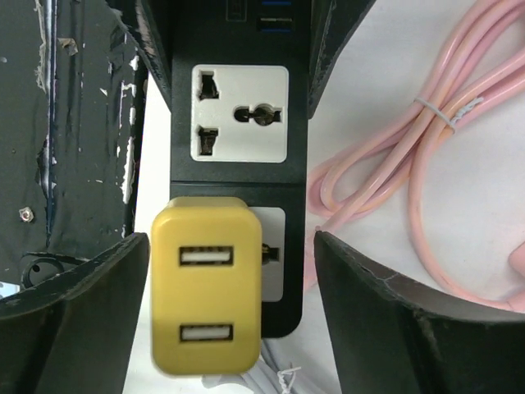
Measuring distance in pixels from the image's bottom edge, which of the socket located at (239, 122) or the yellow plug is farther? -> The socket
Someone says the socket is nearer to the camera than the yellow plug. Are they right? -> No
